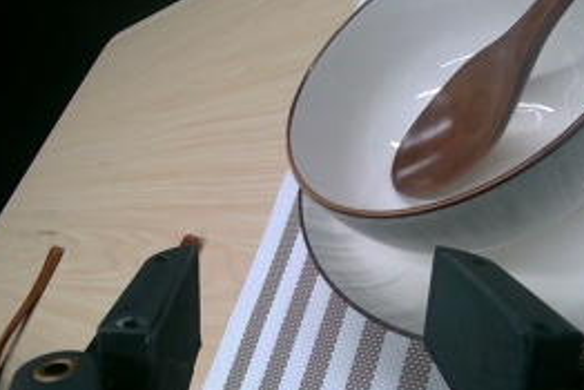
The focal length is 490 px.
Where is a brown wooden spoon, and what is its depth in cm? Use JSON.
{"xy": [455, 130], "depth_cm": 17.1}
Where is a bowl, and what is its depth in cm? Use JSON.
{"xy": [429, 21], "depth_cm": 19.2}
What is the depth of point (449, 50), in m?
0.194
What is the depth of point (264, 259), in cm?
27.2
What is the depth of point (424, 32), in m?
0.194
